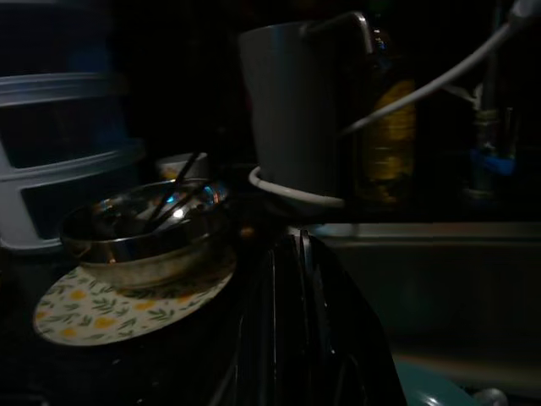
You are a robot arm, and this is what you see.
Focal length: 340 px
[request] depth of point (311,205)
(Unit: mm) Tell me briefly.
[reply] Point (311,205) sits 423 millimeters from the camera.
[request] Depth estimate for point (171,303), please. (Unit: mm) Tell me briefly.
[reply] Point (171,303) sits 294 millimeters from the camera.
[request] In this picture, how far from the camera is point (280,142)? (Unit: mm) Tell me briefly.
[reply] The range from the camera to point (280,142) is 422 millimeters.
[request] Tell me the distance from the viewpoint to point (376,246). (Unit: mm) Tell me briefly.
[reply] The image puts point (376,246) at a depth of 406 millimeters.
[request] How much distance separates the camera from point (511,123)? (Unit: mm) Answer in a sentence.
[reply] From where the picture was taken, point (511,123) is about 366 millimeters away.
